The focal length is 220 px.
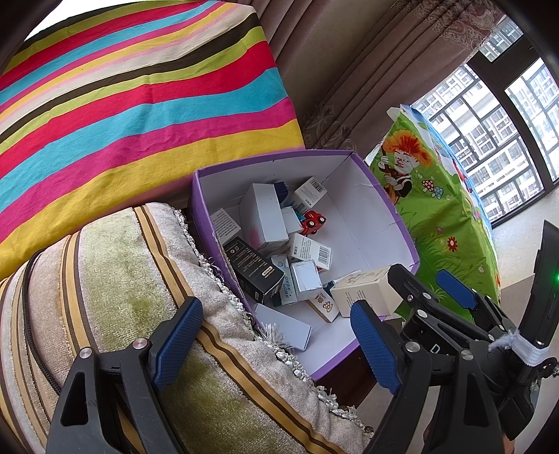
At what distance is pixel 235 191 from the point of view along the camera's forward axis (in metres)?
0.288

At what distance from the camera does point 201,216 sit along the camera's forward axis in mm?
197

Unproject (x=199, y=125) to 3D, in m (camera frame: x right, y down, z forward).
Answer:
(-0.100, -0.152, 0.239)

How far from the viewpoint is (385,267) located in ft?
0.850

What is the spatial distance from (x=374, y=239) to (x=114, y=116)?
0.476 meters

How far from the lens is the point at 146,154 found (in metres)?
0.193

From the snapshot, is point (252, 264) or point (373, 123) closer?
point (252, 264)

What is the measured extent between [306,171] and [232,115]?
6.09 inches

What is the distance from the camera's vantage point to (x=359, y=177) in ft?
1.198

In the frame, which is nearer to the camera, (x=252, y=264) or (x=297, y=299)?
(x=252, y=264)

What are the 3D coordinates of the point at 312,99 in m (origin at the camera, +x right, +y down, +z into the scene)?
(0.166, -0.637, 0.804)

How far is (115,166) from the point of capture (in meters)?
0.171

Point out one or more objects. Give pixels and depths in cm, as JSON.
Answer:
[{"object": "cream box", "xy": [367, 290], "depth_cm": 24.8}, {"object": "red toy car", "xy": [312, 221], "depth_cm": 34.2}, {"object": "striped cushion", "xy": [115, 279], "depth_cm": 9.2}, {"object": "black carton", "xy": [253, 269], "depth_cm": 25.2}]

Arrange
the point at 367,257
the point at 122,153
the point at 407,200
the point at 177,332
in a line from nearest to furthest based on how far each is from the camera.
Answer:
the point at 177,332
the point at 122,153
the point at 367,257
the point at 407,200

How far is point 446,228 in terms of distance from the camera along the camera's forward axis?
0.425 m

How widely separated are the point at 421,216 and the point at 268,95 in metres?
0.444

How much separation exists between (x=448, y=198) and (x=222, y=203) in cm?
50.7

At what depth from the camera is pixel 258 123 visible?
0.285 m
